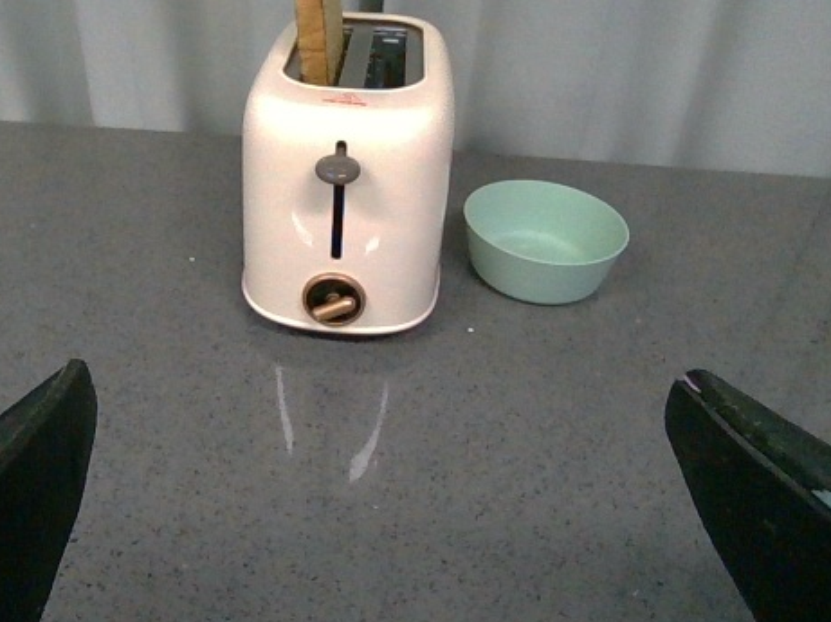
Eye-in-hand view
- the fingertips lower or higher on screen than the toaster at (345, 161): lower
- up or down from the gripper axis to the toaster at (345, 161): down
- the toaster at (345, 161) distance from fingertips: 289mm
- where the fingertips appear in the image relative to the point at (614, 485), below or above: above
